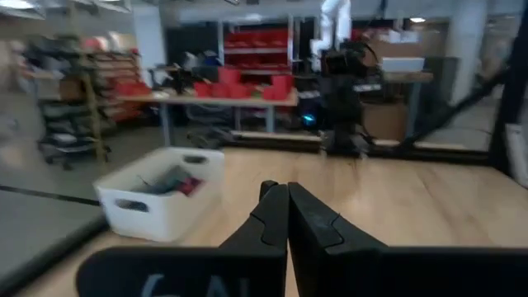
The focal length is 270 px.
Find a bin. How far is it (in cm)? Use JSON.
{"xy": [160, 205], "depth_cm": 37.2}
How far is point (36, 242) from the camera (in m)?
1.777
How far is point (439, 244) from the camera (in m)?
0.384
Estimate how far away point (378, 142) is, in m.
0.803
